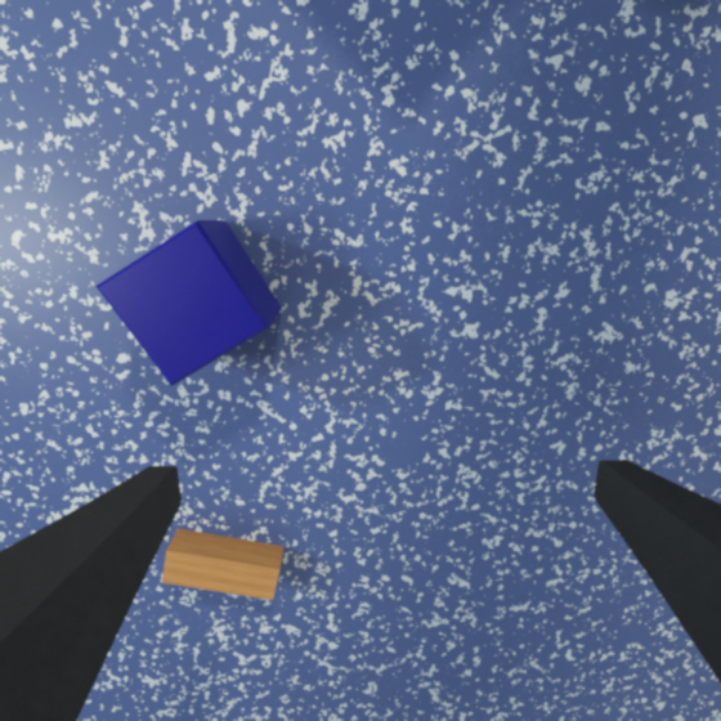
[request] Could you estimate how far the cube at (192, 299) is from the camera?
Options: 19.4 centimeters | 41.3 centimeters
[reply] 19.4 centimeters
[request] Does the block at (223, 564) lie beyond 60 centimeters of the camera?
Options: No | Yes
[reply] No
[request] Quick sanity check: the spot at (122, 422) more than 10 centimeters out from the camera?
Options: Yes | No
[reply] Yes
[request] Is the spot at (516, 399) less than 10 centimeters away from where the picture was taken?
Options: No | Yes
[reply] No
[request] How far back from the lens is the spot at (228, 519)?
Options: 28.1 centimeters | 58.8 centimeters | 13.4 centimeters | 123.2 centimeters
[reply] 28.1 centimeters
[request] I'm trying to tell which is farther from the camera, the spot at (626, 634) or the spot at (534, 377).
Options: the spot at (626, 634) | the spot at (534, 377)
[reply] the spot at (626, 634)
